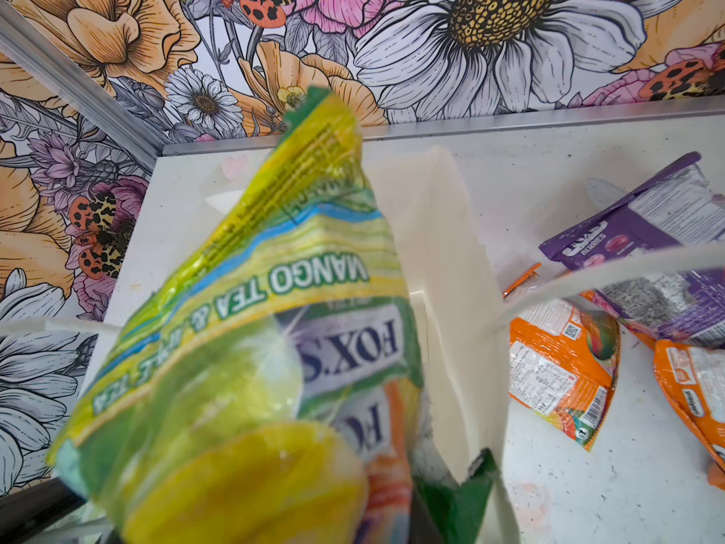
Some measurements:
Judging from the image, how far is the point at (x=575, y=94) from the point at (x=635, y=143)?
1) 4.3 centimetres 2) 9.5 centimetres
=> 2) 9.5 centimetres
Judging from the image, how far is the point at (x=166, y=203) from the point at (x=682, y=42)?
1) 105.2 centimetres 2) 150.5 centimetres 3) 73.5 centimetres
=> 3) 73.5 centimetres
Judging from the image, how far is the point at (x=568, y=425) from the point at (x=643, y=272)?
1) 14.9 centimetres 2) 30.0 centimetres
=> 1) 14.9 centimetres
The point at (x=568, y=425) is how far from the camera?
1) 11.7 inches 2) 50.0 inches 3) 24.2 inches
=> 1) 11.7 inches
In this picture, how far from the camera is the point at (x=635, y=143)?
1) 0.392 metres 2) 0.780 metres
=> 1) 0.392 metres
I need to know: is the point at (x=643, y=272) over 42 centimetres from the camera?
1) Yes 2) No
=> 2) No
